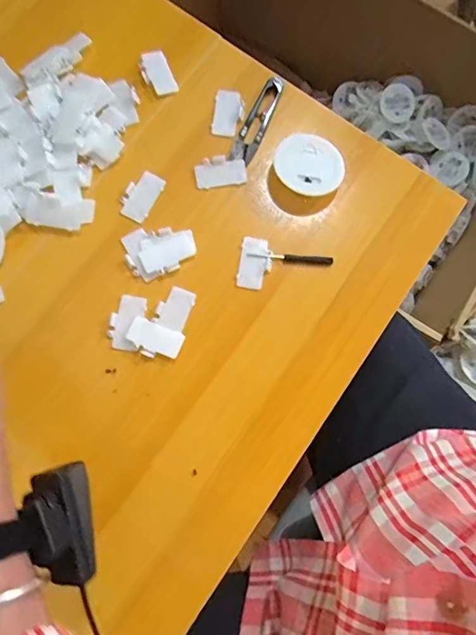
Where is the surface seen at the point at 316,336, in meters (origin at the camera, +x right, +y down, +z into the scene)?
(0.073, 0.018, 0.427)

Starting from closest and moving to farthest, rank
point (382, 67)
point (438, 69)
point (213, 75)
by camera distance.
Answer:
point (213, 75)
point (438, 69)
point (382, 67)

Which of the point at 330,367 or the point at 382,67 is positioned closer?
the point at 330,367

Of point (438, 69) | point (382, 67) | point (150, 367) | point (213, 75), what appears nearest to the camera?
point (150, 367)

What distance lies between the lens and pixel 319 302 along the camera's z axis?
429 mm

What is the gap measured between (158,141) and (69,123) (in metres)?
0.080

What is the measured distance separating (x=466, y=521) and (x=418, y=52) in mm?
797

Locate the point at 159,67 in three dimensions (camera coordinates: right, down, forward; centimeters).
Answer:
(-7.6, -24.3, 44.3)

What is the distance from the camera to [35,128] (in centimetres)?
41.8

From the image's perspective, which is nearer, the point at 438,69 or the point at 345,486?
the point at 345,486

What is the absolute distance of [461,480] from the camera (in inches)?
13.21

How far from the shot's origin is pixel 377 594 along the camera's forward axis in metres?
0.275

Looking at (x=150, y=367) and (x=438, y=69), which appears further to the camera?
(x=438, y=69)

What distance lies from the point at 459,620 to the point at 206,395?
23.9 cm

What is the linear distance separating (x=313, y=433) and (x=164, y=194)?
26.2cm

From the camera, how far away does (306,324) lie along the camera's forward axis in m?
0.424

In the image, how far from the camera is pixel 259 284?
41.2 centimetres

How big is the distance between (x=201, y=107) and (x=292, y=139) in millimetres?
96

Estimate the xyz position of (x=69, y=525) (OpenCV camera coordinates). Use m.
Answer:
(-0.102, 0.125, 0.276)

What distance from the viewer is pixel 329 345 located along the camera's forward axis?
43.0 centimetres

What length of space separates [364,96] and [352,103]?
2.7 centimetres

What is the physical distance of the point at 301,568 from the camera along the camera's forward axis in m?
0.376

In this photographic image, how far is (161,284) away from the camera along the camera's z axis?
0.408 m
